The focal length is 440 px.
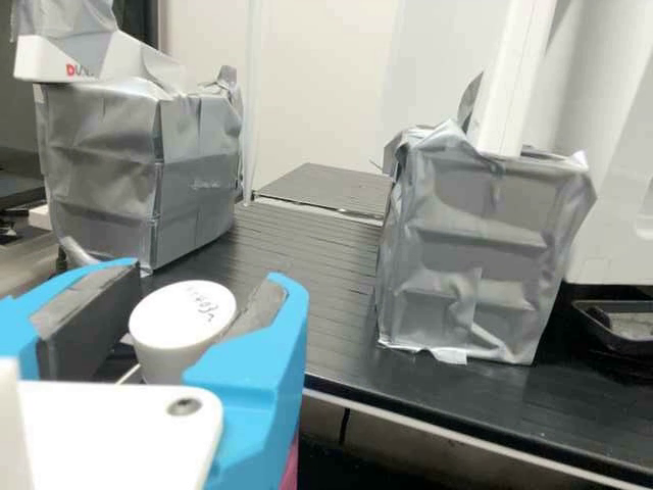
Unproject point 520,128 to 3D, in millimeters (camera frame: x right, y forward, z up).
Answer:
(87, 206, 54)

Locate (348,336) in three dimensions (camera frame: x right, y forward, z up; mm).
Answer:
(10, 257, -53)

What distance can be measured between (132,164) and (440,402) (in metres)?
0.222

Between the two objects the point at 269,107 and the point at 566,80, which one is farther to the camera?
the point at 269,107

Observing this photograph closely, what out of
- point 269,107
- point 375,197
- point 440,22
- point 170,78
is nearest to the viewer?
point 170,78

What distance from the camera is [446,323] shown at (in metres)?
0.245

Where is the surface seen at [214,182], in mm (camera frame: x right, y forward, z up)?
(-87, 333, 47)

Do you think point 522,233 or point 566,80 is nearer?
point 522,233

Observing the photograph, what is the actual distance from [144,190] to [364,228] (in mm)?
229

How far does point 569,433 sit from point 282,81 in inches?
38.74

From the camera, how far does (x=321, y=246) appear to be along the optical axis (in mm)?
385

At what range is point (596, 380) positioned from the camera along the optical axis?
244 millimetres

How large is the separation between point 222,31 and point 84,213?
34.72 inches

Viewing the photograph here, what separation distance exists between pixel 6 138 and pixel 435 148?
17.36 inches

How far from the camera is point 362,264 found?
358 mm

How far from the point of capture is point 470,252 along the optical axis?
231 mm

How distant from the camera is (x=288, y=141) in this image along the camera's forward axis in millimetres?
1081

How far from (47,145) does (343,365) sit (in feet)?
0.778

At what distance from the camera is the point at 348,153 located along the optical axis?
1.048 m

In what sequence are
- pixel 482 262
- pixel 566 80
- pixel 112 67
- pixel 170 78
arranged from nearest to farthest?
pixel 482 262 < pixel 566 80 < pixel 112 67 < pixel 170 78

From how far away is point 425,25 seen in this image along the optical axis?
0.424m

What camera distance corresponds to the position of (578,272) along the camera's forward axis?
0.259 m
